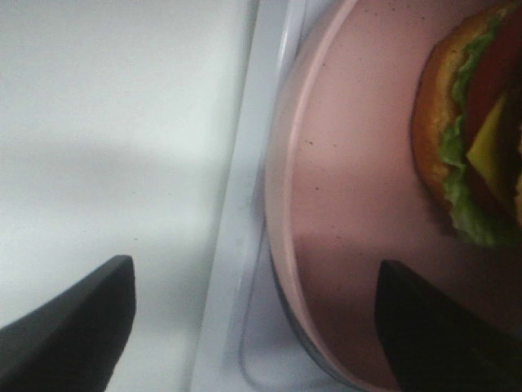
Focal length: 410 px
- tool-frame planar TCP move to the burger: 85 mm to the right, 36 mm up
- left or right from the gripper to the salmon-pink round plate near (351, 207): right
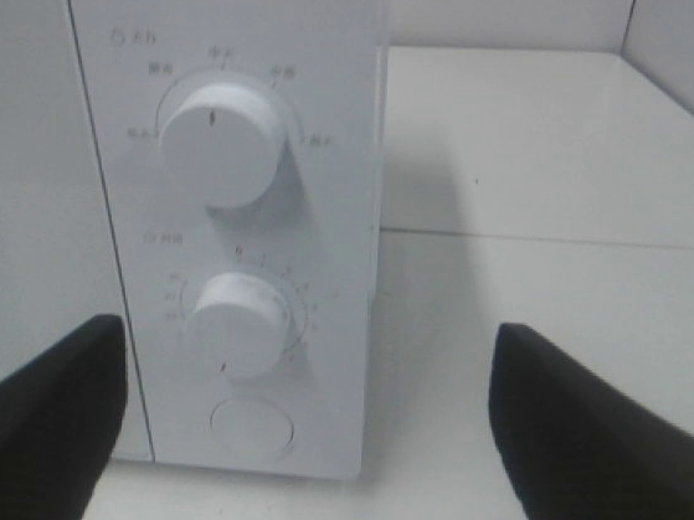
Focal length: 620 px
- tool-frame planar TCP move to the microwave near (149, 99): 49 mm to the left, 33 mm up
